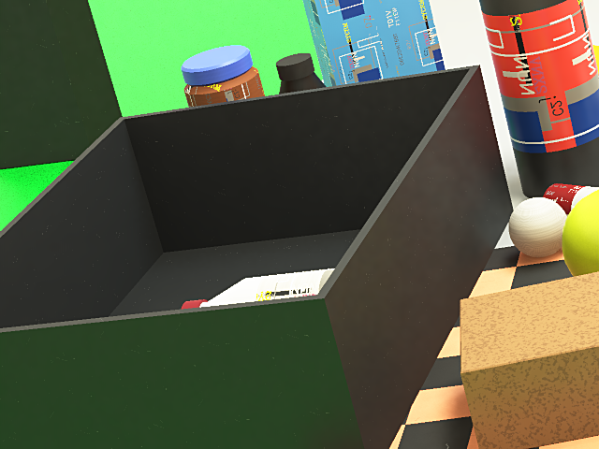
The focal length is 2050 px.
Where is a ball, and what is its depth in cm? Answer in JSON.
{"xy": [537, 226], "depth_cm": 143.7}
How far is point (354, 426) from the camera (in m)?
1.201
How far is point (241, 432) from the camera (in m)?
1.227
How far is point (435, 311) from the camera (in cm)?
135.7
